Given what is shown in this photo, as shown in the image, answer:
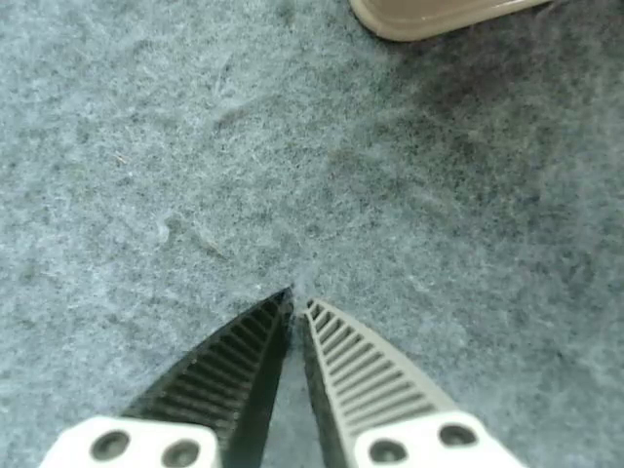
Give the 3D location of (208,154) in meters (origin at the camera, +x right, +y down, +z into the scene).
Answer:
(-0.033, -0.025, 0.141)

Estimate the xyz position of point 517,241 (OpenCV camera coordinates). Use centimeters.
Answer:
(6.0, 0.2, 12.9)

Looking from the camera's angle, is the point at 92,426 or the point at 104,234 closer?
the point at 92,426

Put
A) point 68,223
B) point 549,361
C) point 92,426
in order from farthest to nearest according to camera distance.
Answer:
point 68,223 → point 549,361 → point 92,426

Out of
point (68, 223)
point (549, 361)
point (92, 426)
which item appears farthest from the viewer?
point (68, 223)

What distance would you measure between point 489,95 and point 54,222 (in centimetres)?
14.4

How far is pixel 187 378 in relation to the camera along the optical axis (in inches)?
3.66

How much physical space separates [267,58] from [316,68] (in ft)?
0.05

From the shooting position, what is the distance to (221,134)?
0.14 meters

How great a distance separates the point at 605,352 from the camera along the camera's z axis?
12.3cm

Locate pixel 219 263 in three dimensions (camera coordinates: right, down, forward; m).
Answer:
(-0.029, 0.009, 0.138)

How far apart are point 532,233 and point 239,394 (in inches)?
3.68

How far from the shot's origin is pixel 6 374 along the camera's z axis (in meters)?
0.14

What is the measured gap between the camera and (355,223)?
13.4 centimetres

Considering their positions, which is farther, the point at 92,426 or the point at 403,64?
the point at 403,64

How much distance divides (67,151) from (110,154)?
0.050ft

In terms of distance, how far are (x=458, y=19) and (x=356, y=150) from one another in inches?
1.90

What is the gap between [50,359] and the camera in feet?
0.47

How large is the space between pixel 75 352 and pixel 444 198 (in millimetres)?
125

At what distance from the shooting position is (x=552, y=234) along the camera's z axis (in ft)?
0.42

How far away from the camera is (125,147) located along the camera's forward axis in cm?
14.5

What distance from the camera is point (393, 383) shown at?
3.55 inches

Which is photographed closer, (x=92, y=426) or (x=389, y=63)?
(x=92, y=426)
